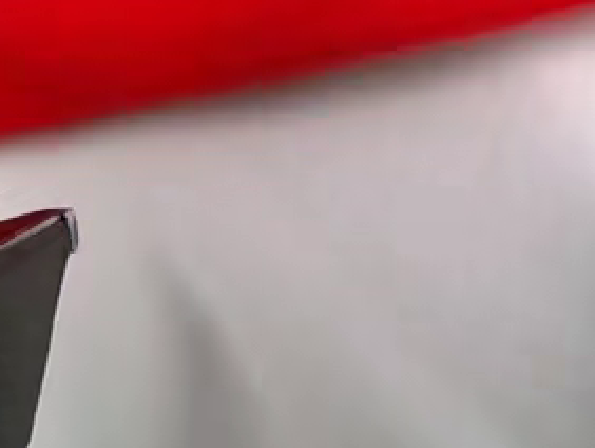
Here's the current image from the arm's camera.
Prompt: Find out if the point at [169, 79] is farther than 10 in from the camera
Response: No.

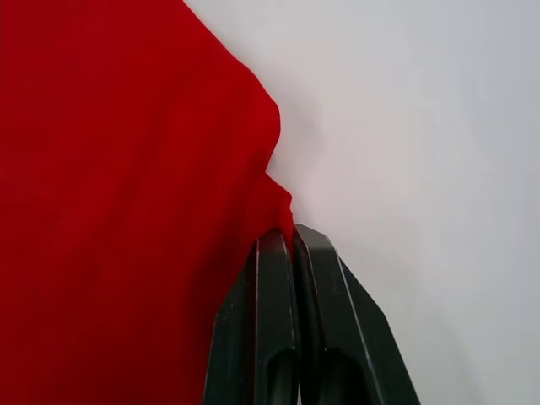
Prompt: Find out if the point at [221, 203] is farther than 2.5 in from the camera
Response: Yes.

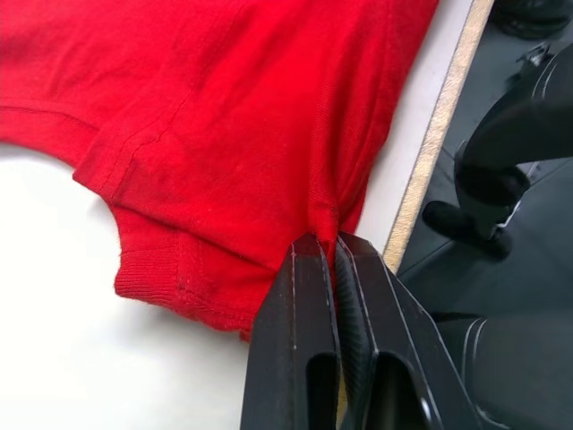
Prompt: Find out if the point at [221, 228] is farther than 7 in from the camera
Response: No.

